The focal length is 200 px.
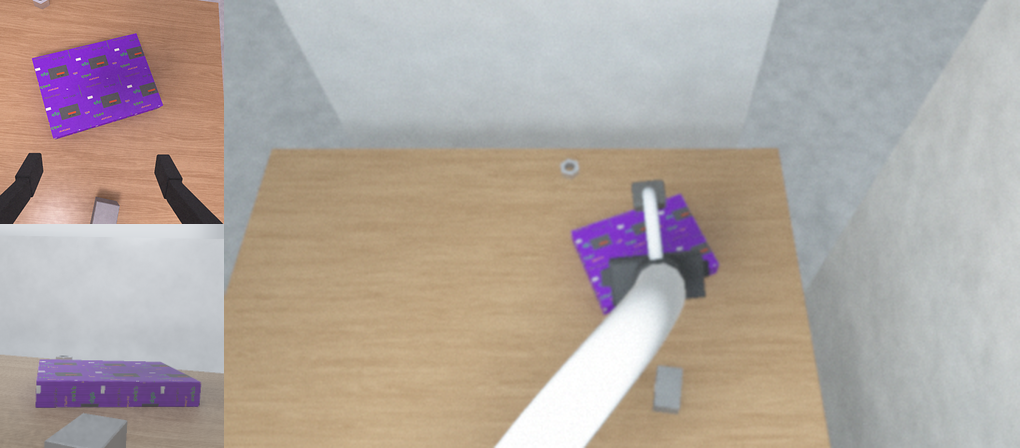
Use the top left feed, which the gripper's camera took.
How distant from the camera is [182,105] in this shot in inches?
16.38

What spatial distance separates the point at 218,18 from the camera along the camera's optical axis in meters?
0.471

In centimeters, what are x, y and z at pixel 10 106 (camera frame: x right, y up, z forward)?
(-19.5, 1.1, 36.5)

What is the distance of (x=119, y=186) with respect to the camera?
14.41 inches

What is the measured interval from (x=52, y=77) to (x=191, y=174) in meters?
0.322

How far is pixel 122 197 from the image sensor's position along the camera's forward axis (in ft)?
1.191

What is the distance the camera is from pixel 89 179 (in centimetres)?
36.0

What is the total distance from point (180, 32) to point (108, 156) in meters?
0.316

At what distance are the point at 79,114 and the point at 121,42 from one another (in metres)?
0.166

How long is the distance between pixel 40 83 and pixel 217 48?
0.390 meters

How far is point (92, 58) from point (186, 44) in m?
0.220

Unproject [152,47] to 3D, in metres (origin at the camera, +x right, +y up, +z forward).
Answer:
(0.086, 0.139, 0.432)

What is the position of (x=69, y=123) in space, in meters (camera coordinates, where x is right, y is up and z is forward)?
(-0.075, -0.021, 0.342)

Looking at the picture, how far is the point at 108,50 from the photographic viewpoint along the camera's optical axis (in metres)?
0.380

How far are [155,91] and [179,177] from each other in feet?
0.893

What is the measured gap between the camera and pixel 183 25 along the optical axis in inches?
17.88

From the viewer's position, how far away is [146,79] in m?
0.379

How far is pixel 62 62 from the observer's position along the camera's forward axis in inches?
14.23
